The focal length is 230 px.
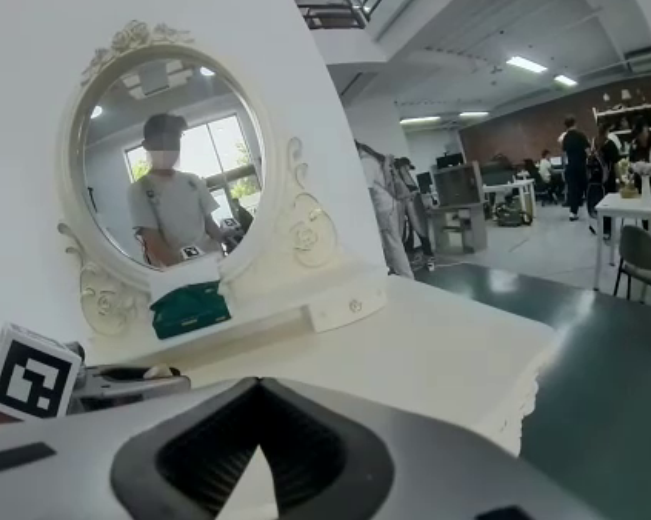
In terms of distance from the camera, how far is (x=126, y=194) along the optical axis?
392 mm

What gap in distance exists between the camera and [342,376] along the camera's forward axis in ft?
1.104

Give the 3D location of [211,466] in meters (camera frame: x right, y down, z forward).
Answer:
(-0.037, 0.078, 0.062)

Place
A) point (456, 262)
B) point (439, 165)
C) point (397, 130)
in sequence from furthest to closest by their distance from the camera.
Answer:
1. point (439, 165)
2. point (397, 130)
3. point (456, 262)

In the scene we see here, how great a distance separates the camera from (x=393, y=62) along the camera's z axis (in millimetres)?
2182

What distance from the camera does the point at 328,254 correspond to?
0.555 meters

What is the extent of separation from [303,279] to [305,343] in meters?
0.159

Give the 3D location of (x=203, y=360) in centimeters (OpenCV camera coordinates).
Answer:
(-25.7, 22.7, 43.7)

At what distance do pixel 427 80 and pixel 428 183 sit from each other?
175.3cm

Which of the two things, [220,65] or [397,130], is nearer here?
[220,65]

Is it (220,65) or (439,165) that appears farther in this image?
(439,165)

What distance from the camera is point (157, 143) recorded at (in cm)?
40.7

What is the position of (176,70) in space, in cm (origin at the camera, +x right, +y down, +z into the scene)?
(-32.7, -46.7, 38.3)

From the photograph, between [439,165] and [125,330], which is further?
[439,165]

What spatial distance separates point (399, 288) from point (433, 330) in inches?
7.68

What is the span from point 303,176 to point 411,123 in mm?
4667

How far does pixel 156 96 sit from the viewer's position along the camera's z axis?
0.381 meters

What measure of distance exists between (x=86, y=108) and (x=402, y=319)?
0.846 metres

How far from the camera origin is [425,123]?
422.8 cm

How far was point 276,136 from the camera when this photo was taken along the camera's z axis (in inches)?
18.51

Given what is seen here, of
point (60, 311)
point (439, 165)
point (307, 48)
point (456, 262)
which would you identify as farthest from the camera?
point (439, 165)

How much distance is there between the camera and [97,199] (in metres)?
0.357

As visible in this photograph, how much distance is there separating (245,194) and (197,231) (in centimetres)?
14.0
